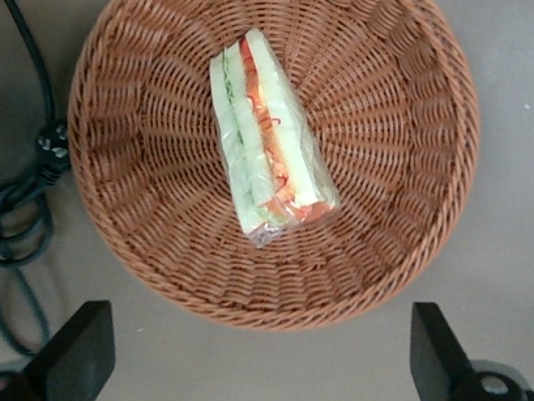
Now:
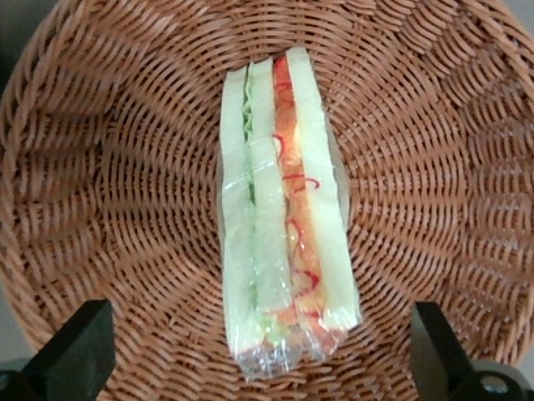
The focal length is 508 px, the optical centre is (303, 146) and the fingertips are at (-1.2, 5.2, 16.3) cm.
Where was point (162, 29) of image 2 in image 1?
[158, 40]
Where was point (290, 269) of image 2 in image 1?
[271, 178]
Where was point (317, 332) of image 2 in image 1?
[294, 211]
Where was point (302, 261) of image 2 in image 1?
[276, 170]
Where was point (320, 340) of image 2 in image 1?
[297, 215]
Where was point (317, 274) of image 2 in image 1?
[286, 176]
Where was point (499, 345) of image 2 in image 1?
[444, 204]
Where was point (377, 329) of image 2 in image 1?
[367, 214]
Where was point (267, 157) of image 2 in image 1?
[244, 111]
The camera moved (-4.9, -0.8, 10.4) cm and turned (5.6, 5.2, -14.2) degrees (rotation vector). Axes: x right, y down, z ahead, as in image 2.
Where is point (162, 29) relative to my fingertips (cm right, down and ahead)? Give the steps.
Same point in image 1: (158, 40)
Lens distortion: small
Corrected for the turn = (158, 40) rotated by (-5.6, -5.2, 14.2) degrees = (135, 50)
Parallax in x = 135 - 162 = -27 px
Pixels from centre = 135 - 303 = -168 px
Depth = (focal length * move right - pixels from centre * move ahead) / parallax = (508 * (-4.9) - (-168) * 10.4) / (-27) = (-2489.2 - (-1747.2)) / (-27) = -742 / (-27) = 27.5 cm
Right of the camera = (x - centre x) * depth / focal length = (162 - 303) * 27.5 / 508 = -7.6 cm
Down from the camera = (y - centre y) * depth / focal length = (29 - 146) * 27.5 / 508 = -6.3 cm
From the fingertips = (right, down, depth) - fingertips = (-7.6, -6.3, 27.5) - (-1.2, 5.2, 16.3) = (-6.4, -11.5, 11.2) cm
Between the fingers? no
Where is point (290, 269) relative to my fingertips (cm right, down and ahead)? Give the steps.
Same point in image 1: (271, 178)
Lens distortion: small
Corrected for the turn = (271, 178) rotated by (-5.6, -5.2, 14.2) degrees = (211, 214)
Parallax in x = 211 - 290 = -79 px
Pixels from centre = 211 - 303 = -92 px
Depth = (focal length * move right - pixels from centre * move ahead) / parallax = (508 * (-4.9) - (-92) * 10.4) / (-79) = (-2489.2 - (-956.8)) / (-79) = -1532.4 / (-79) = 19.4 cm
Right of the camera = (x - centre x) * depth / focal length = (290 - 303) * 19.4 / 508 = -0.5 cm
Down from the camera = (y - centre y) * depth / focal length = (269 - 146) * 19.4 / 508 = 4.7 cm
From the fingertips = (right, down, depth) - fingertips = (-0.5, 4.7, 19.4) - (-1.2, 5.2, 16.3) = (0.7, -0.5, 3.1) cm
Between the fingers? no
